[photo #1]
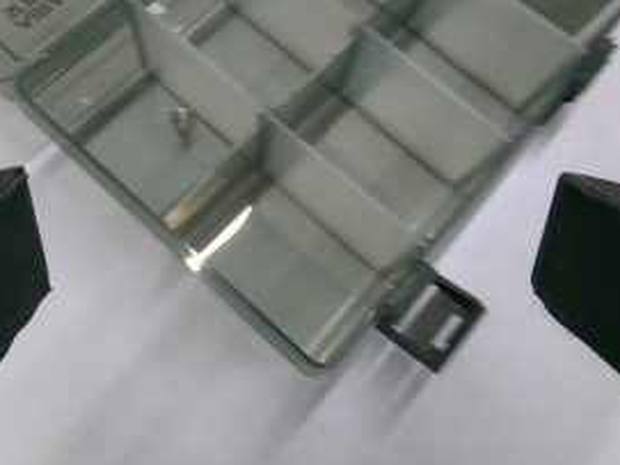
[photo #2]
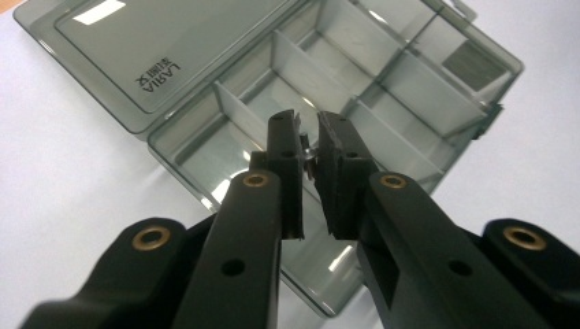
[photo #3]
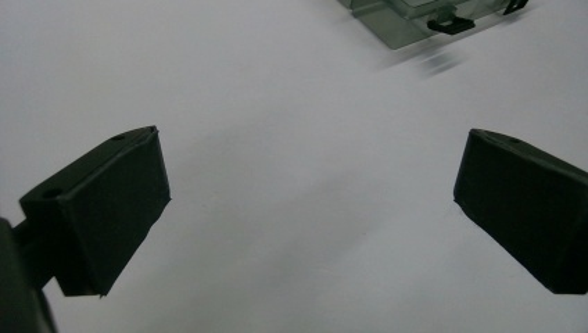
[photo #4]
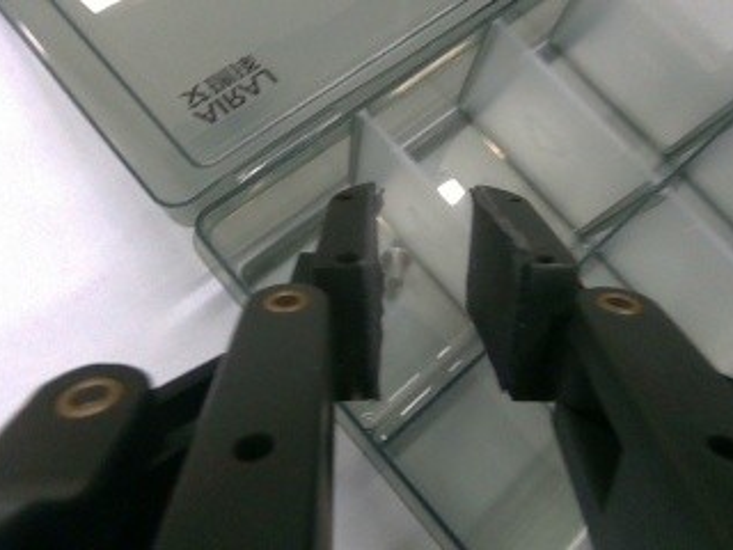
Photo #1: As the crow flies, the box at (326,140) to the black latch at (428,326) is 85 millimetres.
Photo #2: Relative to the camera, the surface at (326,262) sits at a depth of 185 millimetres.
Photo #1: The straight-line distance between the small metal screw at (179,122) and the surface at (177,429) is 112 millimetres.
